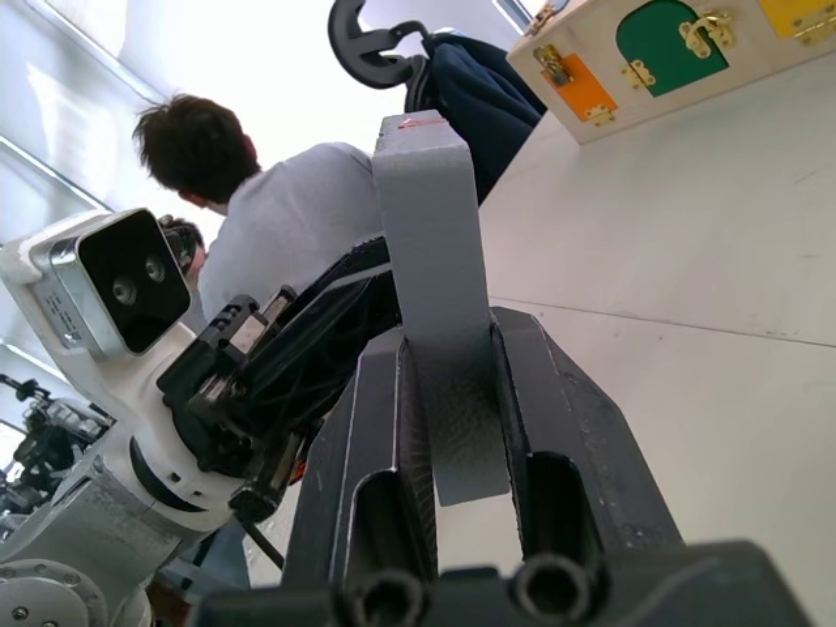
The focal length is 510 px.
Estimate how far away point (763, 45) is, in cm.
38.3
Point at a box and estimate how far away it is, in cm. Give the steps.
Location: (610, 64)
Endpoints: (517, 71), (779, 71)
Apparent size = 779 − 517 = 262 px
Real size ≈ 24.0 cm
Depth = focal length × real size / apparent size = 510 × 24.0 / 262 = 46.7 cm
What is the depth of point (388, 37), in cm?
94.5
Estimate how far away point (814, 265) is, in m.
0.282
